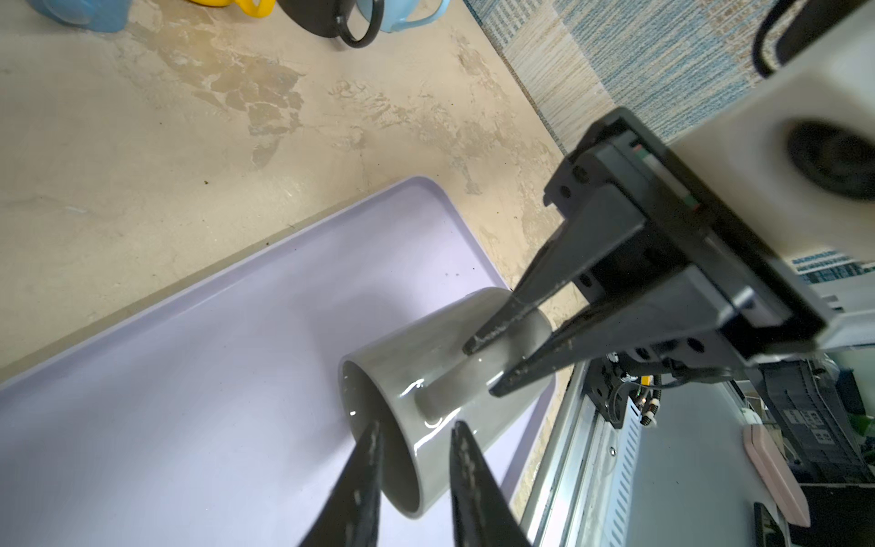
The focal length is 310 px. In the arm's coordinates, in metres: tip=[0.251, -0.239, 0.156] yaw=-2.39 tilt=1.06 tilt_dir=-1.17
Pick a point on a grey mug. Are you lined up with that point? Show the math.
Grey mug: pixel (411, 382)
Where the gripper would land if lowered vertically: (311, 439)
Gap right in the picture ≈ 0.018 m
Gap up in the picture ≈ 0.023 m
Picture right, in the arm's axes = (cos(yaw), sin(yaw)) = (cos(-2.39), sin(-2.39)) = (-0.731, -0.683)
Picture up, in the arm's axes = (-sin(yaw), cos(yaw)) = (0.683, -0.731)
Move = gap right * picture right + gap up * picture up = 0.018 * (-0.731, -0.683) + 0.023 * (0.683, -0.731) = (0.003, -0.029) m
Target = tip + move = (0.251, -0.239) + (0.003, -0.029) = (0.254, -0.268) m
Distance to move = sqrt(0.003^2 + (-0.029)^2) = 0.029 m
Lined up (within 0.02 m)? 0.029 >= 0.02, so no
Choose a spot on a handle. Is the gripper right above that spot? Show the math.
Handle: pixel (347, 37)
Where the gripper would land if lowered vertically: (311, 439)
Gap right in the picture ≈ -0.028 m, after correcting for the viewing angle (in raw pixels, the point is right of the landing spot)
Gap up in the picture ≈ 0.359 m
Picture right, in the arm's axes = (cos(yaw), sin(yaw)) = (cos(-2.39), sin(-2.39)) = (-0.731, -0.683)
Picture up, in the arm's axes = (-sin(yaw), cos(yaw)) = (0.683, -0.731)
Move = gap right * picture right + gap up * picture up = -0.028 * (-0.731, -0.683) + 0.359 * (0.683, -0.731) = (0.266, -0.243) m
Target = tip + move = (0.251, -0.239) + (0.266, -0.243) = (0.517, -0.482) m
Distance to move = sqrt(0.266^2 + (-0.243)^2) = 0.360 m
Lined up (within 0.02 m)? 0.360 >= 0.02, so no
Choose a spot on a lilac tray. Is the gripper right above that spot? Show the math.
Lilac tray: pixel (174, 436)
Where the gripper would land if lowered vertically: (311, 439)
Gap right in the picture ≈ -0.071 m
Gap up in the picture ≈ 0.001 m
Picture right, in the arm's axes = (cos(yaw), sin(yaw)) = (cos(-2.39), sin(-2.39)) = (-0.731, -0.683)
Picture up, in the arm's axes = (-sin(yaw), cos(yaw)) = (0.683, -0.731)
Move = gap right * picture right + gap up * picture up = -0.071 * (-0.731, -0.683) + 0.001 * (0.683, -0.731) = (0.053, 0.048) m
Target = tip + move = (0.251, -0.239) + (0.053, 0.048) = (0.304, -0.191) m
Distance to move = sqrt(0.053^2 + 0.048^2) = 0.072 m
Lined up (within 0.02 m)? 0.072 >= 0.02, so no
